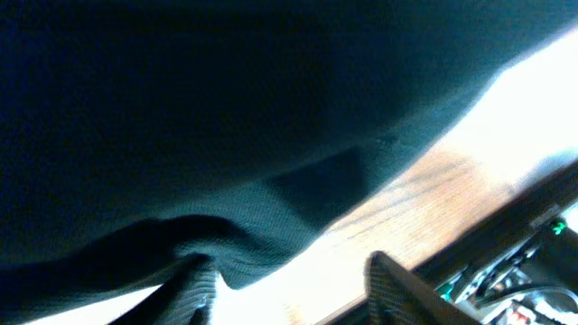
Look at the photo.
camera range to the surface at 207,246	9.9 centimetres.
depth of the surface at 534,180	27.0 centimetres.
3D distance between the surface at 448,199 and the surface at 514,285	20.4 centimetres.
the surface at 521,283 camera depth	29.7 centimetres.
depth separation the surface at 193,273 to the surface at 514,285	21.8 centimetres.
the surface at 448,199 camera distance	18.0 centimetres.
